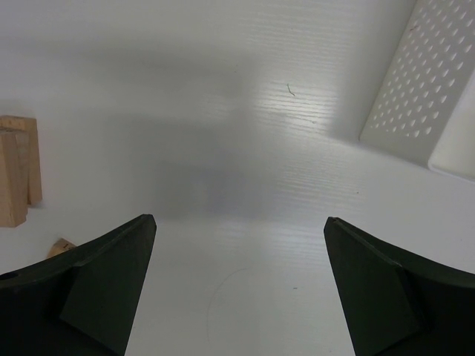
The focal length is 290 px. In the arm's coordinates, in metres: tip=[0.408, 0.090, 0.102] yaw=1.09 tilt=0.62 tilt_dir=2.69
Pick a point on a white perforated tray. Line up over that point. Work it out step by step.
White perforated tray: pixel (429, 73)
Where the gripper would land: (240, 176)
Gap right in the picture: about 0.119 m
Gap up in the picture: about 0.079 m
Picture right, in the arm's axes = (cos(yaw), sin(yaw)) = (cos(1.09), sin(1.09)) = (0.462, 0.887)
Picture up, in the arm's axes = (-sin(yaw), cos(yaw)) = (-0.887, 0.462)
Move = gap right * picture right + gap up * picture up = 0.119 * (0.462, 0.887) + 0.079 * (-0.887, 0.462) = (-0.015, 0.142) m
New position = tip + move = (0.408, 0.090) + (-0.015, 0.142) = (0.393, 0.232) m
Distance to move = sqrt((-0.015)^2 + 0.142^2) = 0.143 m
Lined up before moving (within 0.02 m)? 0.143 >= 0.02, so no
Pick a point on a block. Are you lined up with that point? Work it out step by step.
Block: pixel (25, 124)
Where the gripper would land: (240, 176)
Gap right in the picture: about -0.177 m
Gap up in the picture: about 0.047 m
Picture right, in the arm's axes = (cos(yaw), sin(yaw)) = (cos(1.09), sin(1.09)) = (0.462, 0.887)
Picture up, in the arm's axes = (-sin(yaw), cos(yaw)) = (-0.887, 0.462)
Move = gap right * picture right + gap up * picture up = -0.177 * (0.462, 0.887) + 0.047 * (-0.887, 0.462) = (-0.123, -0.135) m
New position = tip + move = (0.408, 0.090) + (-0.123, -0.135) = (0.285, -0.045) m
Distance to move = sqrt((-0.123)^2 + (-0.135)^2) = 0.183 m
Lined up (within 0.02 m)? 0.183 >= 0.02, so no
